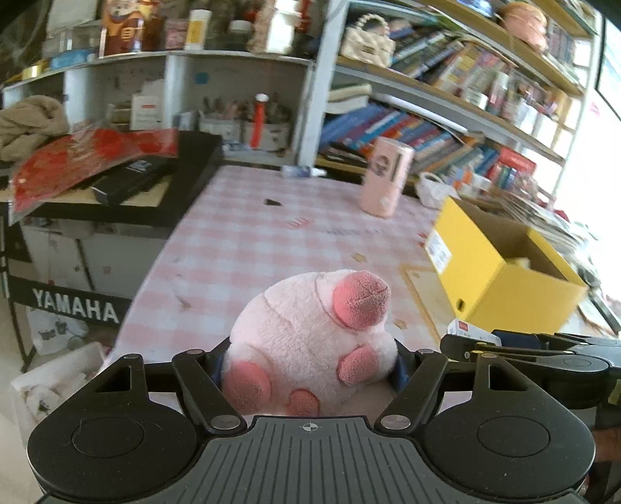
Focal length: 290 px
Next, the distance between the surface at [430, 43] and the pink checked table at [241, 248]. Answer in cm. Number only.
75.2
Do you think the pink checked table at [241, 248] or the surface at [186, 134] is closer to the camera?
pink checked table at [241, 248]
Which is closer to where the photo was taken from, the surface at [340, 71] or the pink plush pig at [311, 341]?
pink plush pig at [311, 341]
Find the distance between the surface at [299, 393] and the camera. Answer in cm. Number only.
9.8
Which sits further from the lens, the surface at [176, 309] or the surface at [430, 43]?
surface at [430, 43]
